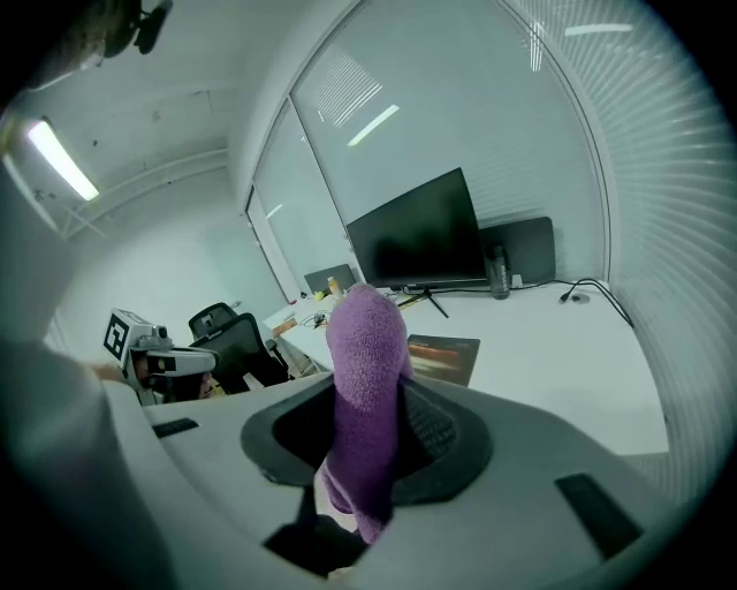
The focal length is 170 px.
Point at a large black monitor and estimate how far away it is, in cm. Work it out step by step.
Pixel: (420, 240)
Endpoints: (402, 195), (432, 286)
Apparent size = √((432 − 402)² + (286 − 195)²) = 96 px
Actual size ≈ 35.9 cm
Depth = focal length × actual size ÷ apparent size = 170 × 35.9 ÷ 96 = 63.6 cm
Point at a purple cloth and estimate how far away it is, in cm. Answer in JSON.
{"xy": [366, 332], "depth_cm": 8.8}
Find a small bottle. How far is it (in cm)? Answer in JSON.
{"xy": [336, 292], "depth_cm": 126.4}
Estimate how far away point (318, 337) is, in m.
0.869
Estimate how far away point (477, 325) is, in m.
0.499
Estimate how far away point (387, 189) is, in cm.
78.1
